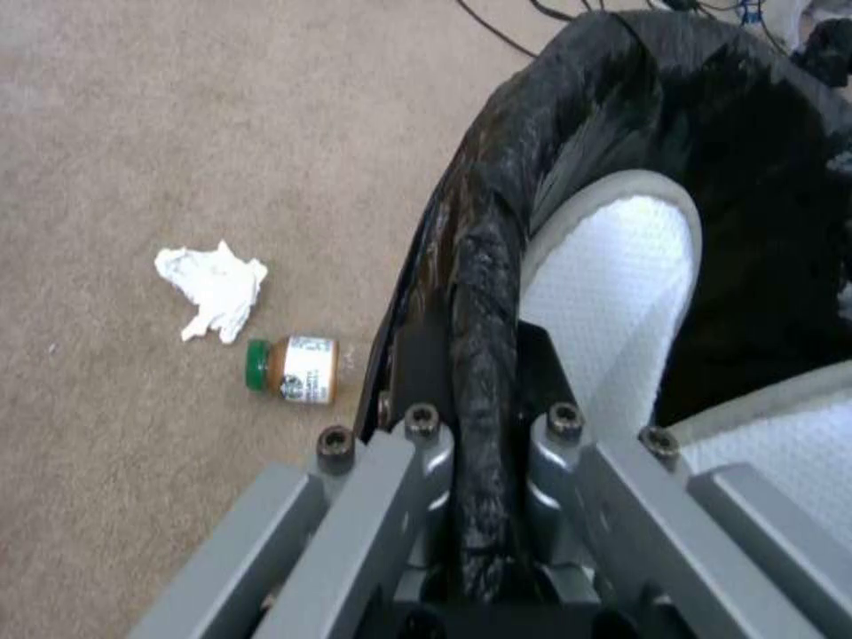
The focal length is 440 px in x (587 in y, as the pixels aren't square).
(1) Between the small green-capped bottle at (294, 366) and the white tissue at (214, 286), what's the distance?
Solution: 13.1 cm
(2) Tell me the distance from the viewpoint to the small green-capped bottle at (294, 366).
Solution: 43.9 cm
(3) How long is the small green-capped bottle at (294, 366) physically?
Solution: 9.1 cm
